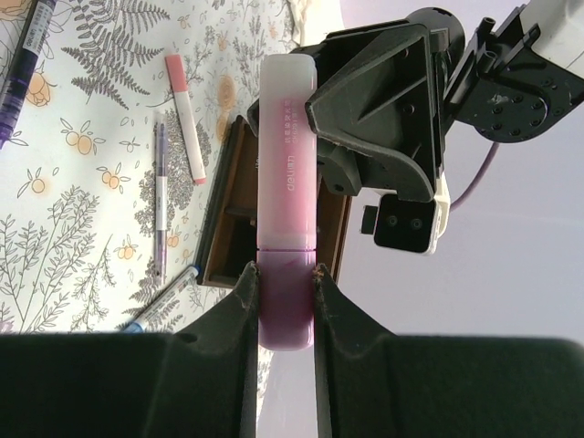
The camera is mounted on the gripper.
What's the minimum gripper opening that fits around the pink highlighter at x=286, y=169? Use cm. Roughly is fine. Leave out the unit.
2
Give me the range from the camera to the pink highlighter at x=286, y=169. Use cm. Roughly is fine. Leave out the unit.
14
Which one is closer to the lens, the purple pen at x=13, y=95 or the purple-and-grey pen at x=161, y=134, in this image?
purple pen
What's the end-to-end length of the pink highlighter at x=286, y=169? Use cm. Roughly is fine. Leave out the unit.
11
